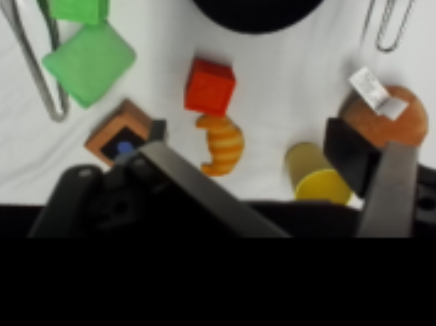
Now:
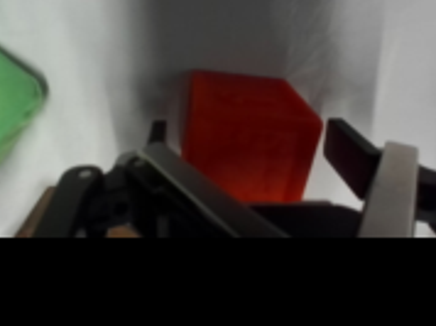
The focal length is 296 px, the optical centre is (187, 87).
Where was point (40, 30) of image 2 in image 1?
[138, 34]
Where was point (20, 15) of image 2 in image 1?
[132, 27]
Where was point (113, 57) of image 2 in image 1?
[164, 48]
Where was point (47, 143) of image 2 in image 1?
[129, 79]
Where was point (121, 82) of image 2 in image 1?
[165, 58]
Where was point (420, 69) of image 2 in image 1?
[282, 71]
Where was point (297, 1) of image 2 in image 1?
[237, 38]
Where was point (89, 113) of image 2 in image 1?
[149, 69]
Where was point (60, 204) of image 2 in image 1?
on the gripper
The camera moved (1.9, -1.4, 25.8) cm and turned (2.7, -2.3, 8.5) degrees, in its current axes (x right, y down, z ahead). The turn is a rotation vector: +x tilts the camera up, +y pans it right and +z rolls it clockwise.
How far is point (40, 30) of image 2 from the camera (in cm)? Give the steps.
Match in image 1: (138, 34)
Lens distortion: small
Corrected for the turn = (138, 34) rotated by (-2.7, 2.3, -8.5) degrees = (144, 55)
Parallax in x = 144 - 40 = 104 px
Pixels from centre = 144 - 187 = -43 px
Depth = (focal length · move right - pixels from centre · move ahead) / parallax = (296 · 1.9 - (-43) · 25.8) / 104 = (562.4 - (-1109.4)) / 104 = 1671.8 / 104 = 16.1 cm
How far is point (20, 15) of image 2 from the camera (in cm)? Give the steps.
Match in image 1: (132, 27)
Lens distortion: small
Corrected for the turn = (132, 27) rotated by (-2.7, 2.3, -8.5) degrees = (137, 49)
Parallax in x = 137 - 20 = 117 px
Pixels from centre = 137 - 187 = -50 px
Depth = (focal length · move right - pixels from centre · move ahead) / parallax = (296 · 1.9 - (-50) · 25.8) / 117 = (562.4 - (-1290)) / 117 = 1852.4 / 117 = 15.8 cm
